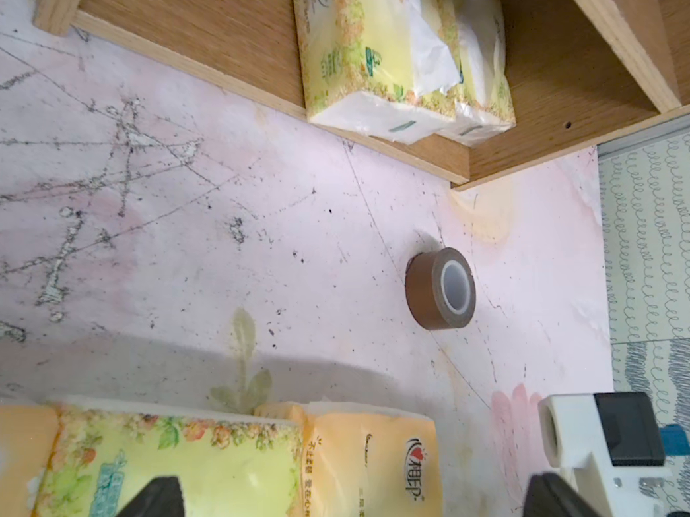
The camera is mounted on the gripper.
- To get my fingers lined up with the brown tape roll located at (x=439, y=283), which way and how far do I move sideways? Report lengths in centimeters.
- 6.1 cm right
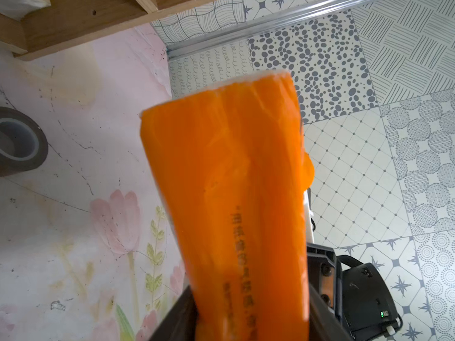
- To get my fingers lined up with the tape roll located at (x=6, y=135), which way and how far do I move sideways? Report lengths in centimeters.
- 22.4 cm left
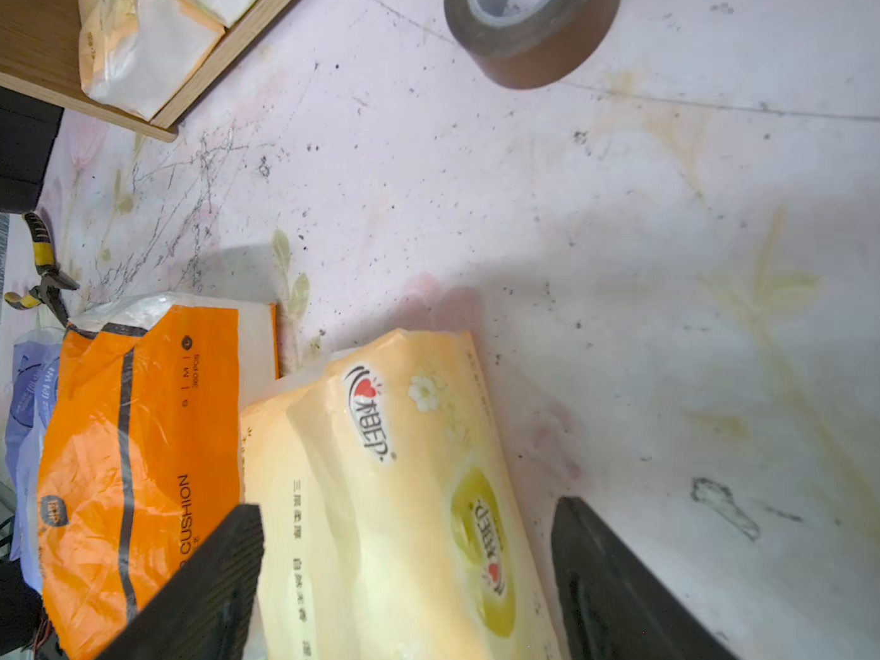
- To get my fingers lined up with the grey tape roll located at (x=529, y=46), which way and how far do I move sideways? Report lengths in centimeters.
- 4.0 cm right
